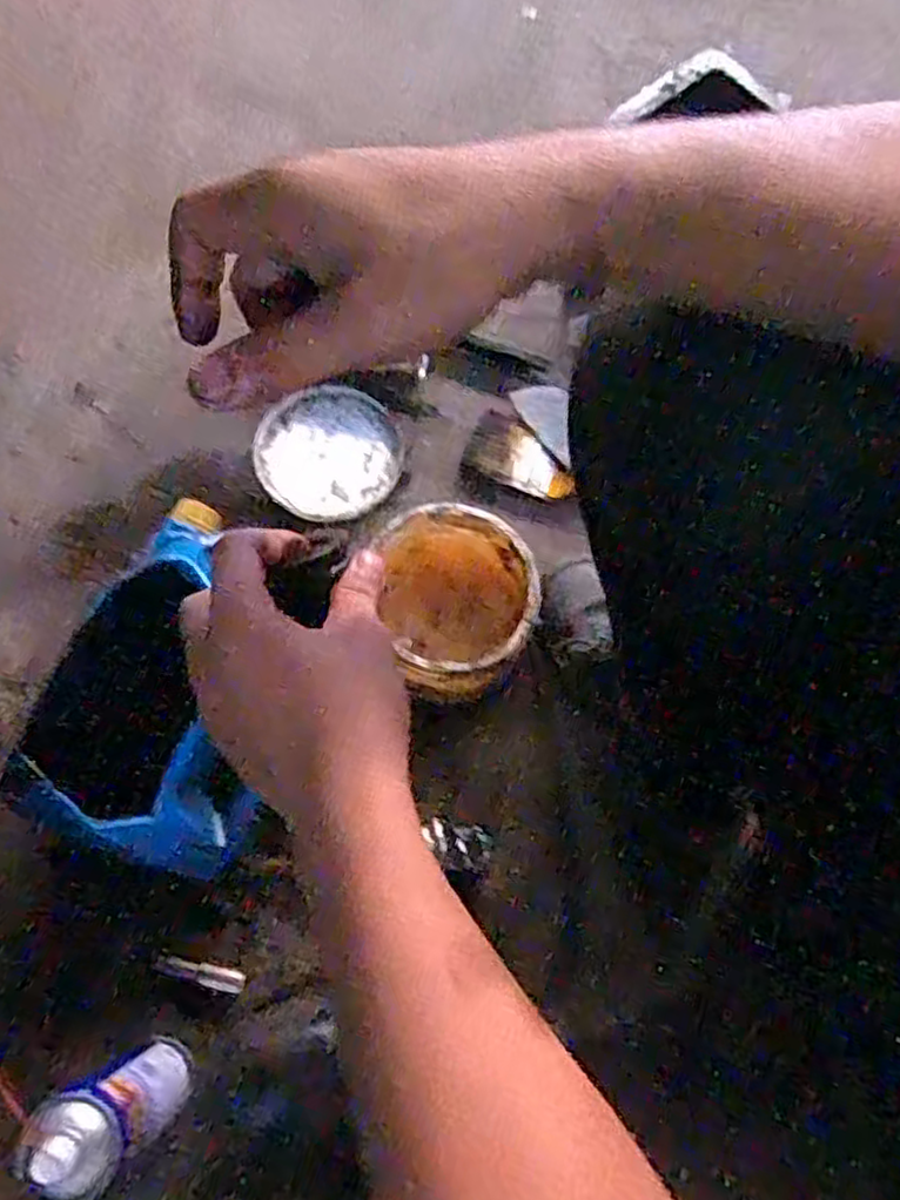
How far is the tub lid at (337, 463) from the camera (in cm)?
84.3
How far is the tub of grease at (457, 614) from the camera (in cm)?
74.0
